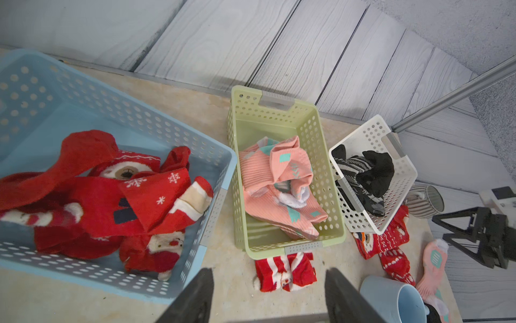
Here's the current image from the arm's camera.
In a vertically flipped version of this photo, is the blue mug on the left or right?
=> Right.
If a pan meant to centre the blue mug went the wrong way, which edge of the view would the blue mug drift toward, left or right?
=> Right.
